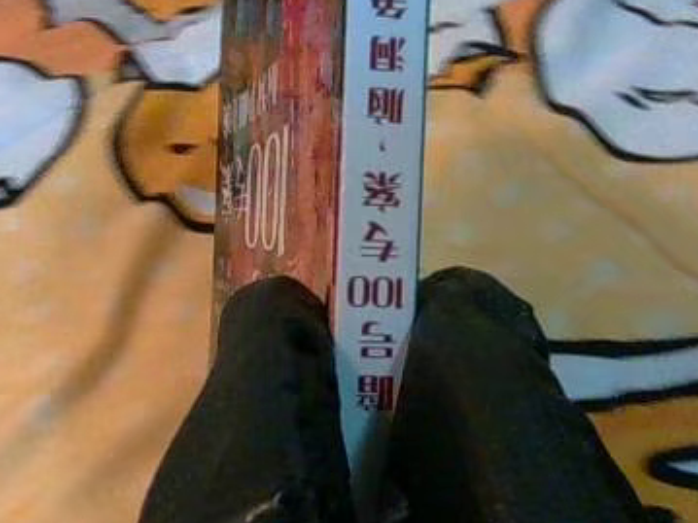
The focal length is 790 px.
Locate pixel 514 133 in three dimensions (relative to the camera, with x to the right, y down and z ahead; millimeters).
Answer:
(66, -52, 321)

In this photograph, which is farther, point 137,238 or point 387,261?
point 137,238

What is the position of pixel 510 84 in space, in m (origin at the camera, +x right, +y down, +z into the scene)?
(0.070, -0.077, 0.346)

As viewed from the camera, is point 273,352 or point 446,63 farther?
point 446,63

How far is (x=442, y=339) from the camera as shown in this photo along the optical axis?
2.92 inches

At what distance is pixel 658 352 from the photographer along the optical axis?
0.24m

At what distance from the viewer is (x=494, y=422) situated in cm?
6.6

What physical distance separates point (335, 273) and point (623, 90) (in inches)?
11.62

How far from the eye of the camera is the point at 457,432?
0.220 feet

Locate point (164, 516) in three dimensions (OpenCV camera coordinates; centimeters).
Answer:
(-1.5, 2.1, 6.4)

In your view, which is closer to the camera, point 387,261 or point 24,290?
point 387,261

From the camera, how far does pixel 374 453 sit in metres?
0.08

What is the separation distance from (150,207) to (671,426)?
192 mm

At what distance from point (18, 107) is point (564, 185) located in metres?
0.24

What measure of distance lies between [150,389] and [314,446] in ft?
0.60

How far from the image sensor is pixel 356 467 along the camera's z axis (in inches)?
3.09

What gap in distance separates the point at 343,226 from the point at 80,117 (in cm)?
29.6

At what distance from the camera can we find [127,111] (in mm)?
344

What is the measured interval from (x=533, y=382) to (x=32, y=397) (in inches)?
8.07

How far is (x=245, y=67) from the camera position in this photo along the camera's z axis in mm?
191

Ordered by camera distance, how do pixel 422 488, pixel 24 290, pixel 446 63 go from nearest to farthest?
pixel 422 488 → pixel 24 290 → pixel 446 63

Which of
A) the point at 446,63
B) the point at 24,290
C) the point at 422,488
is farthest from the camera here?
the point at 446,63

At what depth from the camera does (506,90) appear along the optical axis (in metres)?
0.34
